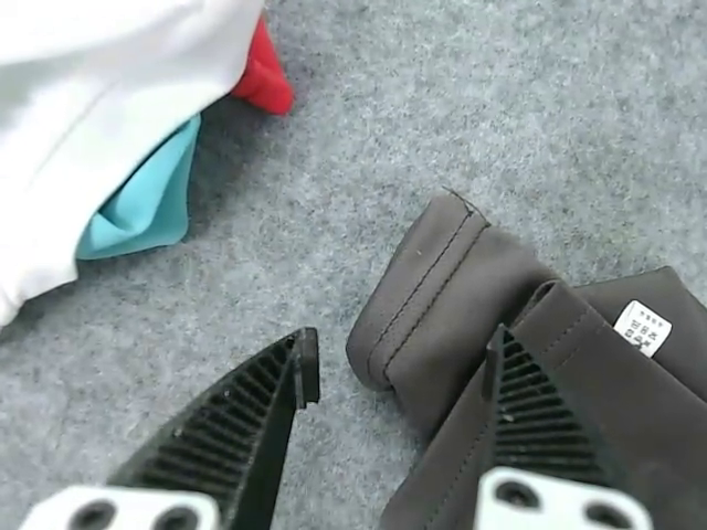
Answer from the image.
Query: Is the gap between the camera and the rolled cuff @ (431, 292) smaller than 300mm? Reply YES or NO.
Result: YES
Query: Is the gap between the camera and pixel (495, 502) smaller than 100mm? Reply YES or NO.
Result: YES
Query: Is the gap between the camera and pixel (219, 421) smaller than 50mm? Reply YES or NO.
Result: NO
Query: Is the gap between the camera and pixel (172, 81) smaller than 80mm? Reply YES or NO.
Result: NO
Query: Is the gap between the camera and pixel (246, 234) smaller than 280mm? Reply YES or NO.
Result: YES
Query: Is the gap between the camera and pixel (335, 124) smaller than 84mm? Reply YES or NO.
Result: NO
